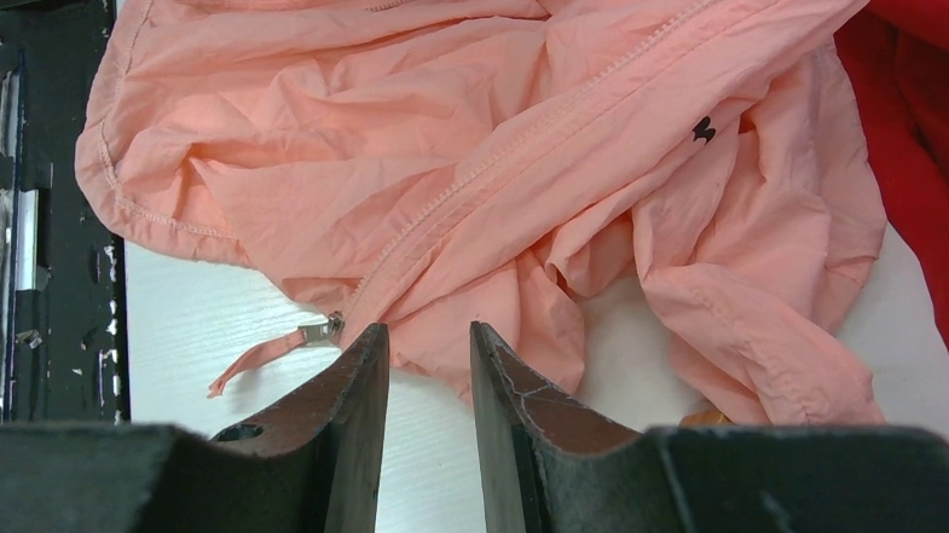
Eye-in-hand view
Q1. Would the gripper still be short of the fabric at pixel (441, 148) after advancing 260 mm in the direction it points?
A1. No

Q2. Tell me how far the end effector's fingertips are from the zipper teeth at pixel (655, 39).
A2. Approximately 171 mm

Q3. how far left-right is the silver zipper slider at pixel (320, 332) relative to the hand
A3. 60 mm to the left

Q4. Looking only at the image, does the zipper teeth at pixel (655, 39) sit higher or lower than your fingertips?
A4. Higher

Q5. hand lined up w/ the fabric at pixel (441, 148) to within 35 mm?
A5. No

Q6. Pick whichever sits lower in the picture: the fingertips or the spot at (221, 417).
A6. The spot at (221, 417)

